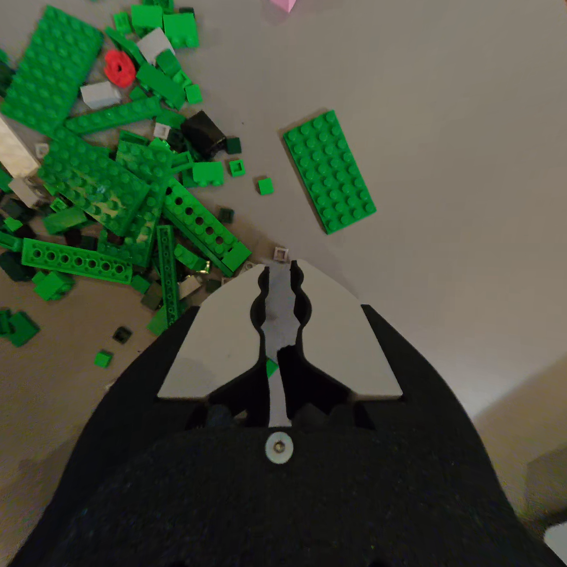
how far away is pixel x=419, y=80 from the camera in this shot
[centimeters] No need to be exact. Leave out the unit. 14
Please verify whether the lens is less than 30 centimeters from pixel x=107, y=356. Yes
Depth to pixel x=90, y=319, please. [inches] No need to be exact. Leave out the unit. 6
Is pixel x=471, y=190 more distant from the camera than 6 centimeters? Yes
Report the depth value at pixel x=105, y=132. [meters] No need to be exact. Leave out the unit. 0.14
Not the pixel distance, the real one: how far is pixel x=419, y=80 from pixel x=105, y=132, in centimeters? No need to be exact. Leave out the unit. 19
